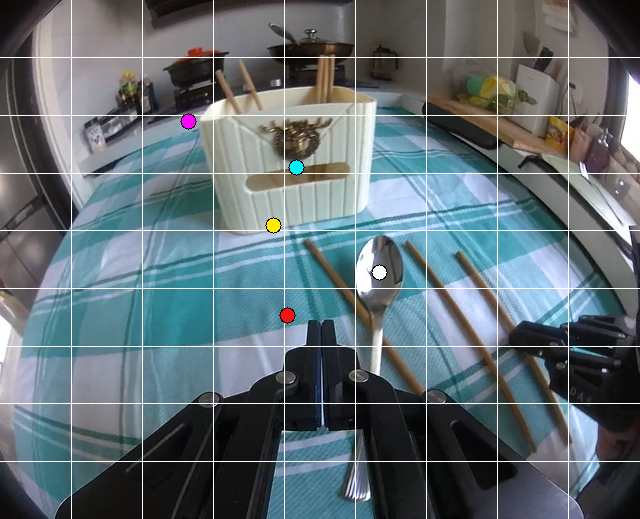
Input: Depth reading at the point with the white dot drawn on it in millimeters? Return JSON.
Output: {"result_mm": 189}
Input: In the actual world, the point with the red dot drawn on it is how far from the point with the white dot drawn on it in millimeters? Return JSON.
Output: {"result_mm": 78}
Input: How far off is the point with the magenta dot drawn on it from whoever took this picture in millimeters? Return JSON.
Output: {"result_mm": 507}
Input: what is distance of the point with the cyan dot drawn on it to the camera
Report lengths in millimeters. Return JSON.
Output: {"result_mm": 207}
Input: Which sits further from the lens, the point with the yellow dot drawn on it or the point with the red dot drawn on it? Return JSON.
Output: {"result": "point with the yellow dot drawn on it"}
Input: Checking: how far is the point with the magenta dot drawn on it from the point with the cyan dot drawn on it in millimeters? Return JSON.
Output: {"result_mm": 529}
